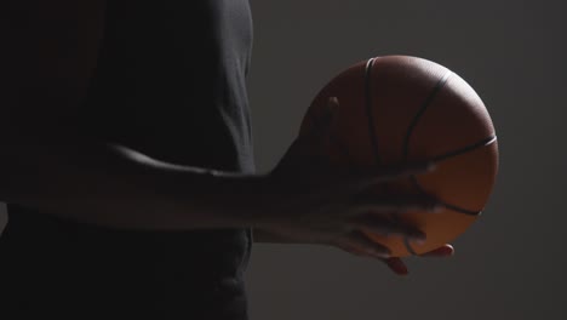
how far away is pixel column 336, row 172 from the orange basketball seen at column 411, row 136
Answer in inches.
10.2 inches
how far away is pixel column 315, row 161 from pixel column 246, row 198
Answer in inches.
3.0 inches
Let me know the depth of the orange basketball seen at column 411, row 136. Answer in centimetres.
131.5 centimetres
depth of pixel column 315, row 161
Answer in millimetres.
1089 millimetres
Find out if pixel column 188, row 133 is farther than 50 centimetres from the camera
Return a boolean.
true
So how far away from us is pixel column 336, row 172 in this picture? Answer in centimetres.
108.0 centimetres
